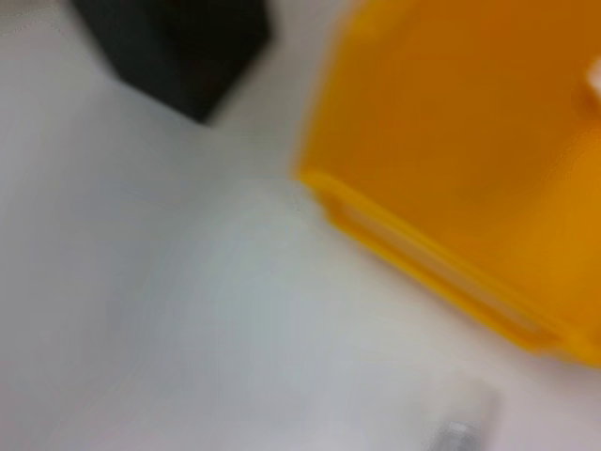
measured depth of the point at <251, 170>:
30.4 centimeters
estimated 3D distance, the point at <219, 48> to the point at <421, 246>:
15.8 centimeters
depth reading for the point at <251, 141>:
31.0 centimeters
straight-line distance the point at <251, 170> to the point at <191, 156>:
3.5 centimeters
